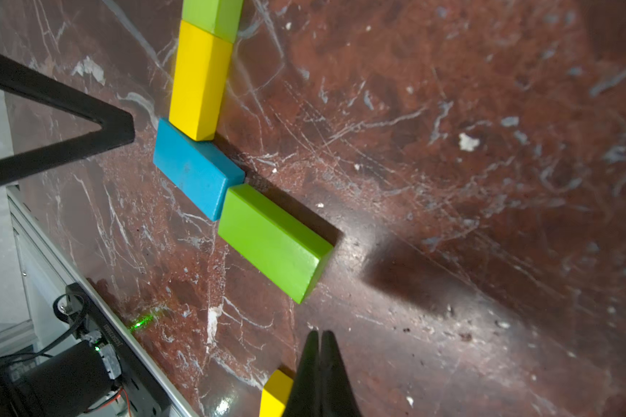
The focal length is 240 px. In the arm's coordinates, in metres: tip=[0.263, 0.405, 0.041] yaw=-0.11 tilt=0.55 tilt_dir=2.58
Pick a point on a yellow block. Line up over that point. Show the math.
Yellow block: pixel (205, 52)
Spot straight below the gripper: (351, 296)
Gap right in the picture ≈ -0.073 m
Gap up in the picture ≈ 0.109 m
Picture right, in the arm's axes = (cos(yaw), sin(yaw)) = (cos(-0.11), sin(-0.11)) = (0.994, -0.110)
Picture up, in the arm's axes = (-sin(yaw), cos(yaw)) = (0.110, 0.994)
Move = gap right × picture right + gap up × picture up = -0.073 × (0.994, -0.110) + 0.109 × (0.110, 0.994) = (-0.061, 0.116) m
Goal = tip + move = (0.263, 0.405) + (-0.061, 0.116) = (0.202, 0.521) m
Length of the move = √((-0.061)² + 0.116²) = 0.131 m
Lined up to begin with (within 0.02 m)? 0.131 ≥ 0.02, so no
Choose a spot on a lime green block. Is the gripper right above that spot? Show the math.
Lime green block: pixel (280, 245)
Spot straight below the gripper: (351, 296)
Gap right in the picture ≈ -0.031 m
Gap up in the picture ≈ 0.024 m
Picture right, in the arm's axes = (cos(yaw), sin(yaw)) = (cos(-0.11), sin(-0.11)) = (0.994, -0.110)
Picture up, in the arm's axes = (-sin(yaw), cos(yaw)) = (0.110, 0.994)
Move = gap right × picture right + gap up × picture up = -0.031 × (0.994, -0.110) + 0.024 × (0.110, 0.994) = (-0.028, 0.027) m
Goal = tip + move = (0.263, 0.405) + (-0.028, 0.027) = (0.235, 0.432) m
Length of the move = √((-0.028)² + 0.027²) = 0.039 m
Lined up (within 0.02 m)? 0.039 ≥ 0.02, so no
